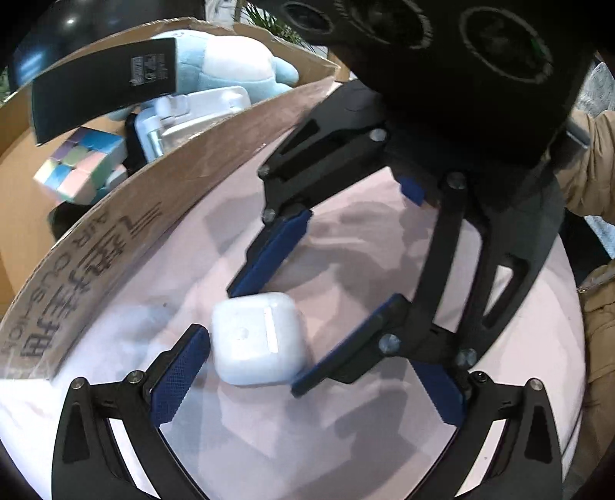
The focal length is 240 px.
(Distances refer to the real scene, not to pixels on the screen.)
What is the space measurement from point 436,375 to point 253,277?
0.344 ft

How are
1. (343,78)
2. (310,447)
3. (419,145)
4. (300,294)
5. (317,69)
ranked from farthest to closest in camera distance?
(343,78)
(317,69)
(300,294)
(310,447)
(419,145)

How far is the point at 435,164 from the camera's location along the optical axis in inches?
3.04

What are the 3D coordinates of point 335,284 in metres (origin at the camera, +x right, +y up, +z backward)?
(0.022, -0.023, -0.167)

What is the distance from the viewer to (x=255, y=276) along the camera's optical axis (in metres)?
0.131

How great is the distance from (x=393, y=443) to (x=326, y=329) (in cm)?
9.3

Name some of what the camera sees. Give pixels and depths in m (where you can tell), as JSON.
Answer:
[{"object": "white earbud case", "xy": [258, 338]}, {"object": "pastel puzzle cube", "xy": [85, 165]}, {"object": "pink tabletop", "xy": [384, 442], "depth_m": 0.105}, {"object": "tan sleeve", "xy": [592, 174]}, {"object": "black carton", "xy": [104, 81]}, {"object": "blue plush toy", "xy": [230, 66]}]

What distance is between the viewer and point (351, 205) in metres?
0.214

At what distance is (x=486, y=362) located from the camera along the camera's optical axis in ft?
0.436

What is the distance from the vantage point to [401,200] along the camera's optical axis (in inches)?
8.83

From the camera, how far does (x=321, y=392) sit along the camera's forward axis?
0.124 meters

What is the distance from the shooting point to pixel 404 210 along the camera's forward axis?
0.216m

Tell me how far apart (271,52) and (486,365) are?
1.444ft

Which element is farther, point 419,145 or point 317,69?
point 317,69

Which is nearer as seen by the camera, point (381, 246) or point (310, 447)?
point (310, 447)

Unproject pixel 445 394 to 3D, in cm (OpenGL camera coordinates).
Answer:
(5.0, -5.0, -6.0)

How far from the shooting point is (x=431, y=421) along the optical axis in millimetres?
110

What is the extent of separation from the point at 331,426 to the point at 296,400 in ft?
0.093
